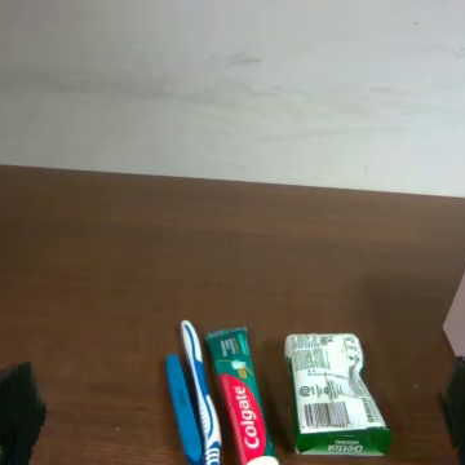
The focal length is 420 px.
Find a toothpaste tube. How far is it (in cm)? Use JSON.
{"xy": [226, 341], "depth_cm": 32.8}
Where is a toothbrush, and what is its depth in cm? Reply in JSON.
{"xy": [209, 421], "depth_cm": 26.3}
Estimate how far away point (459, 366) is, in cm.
9.1
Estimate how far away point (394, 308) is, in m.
0.391
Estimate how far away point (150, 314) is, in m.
0.367
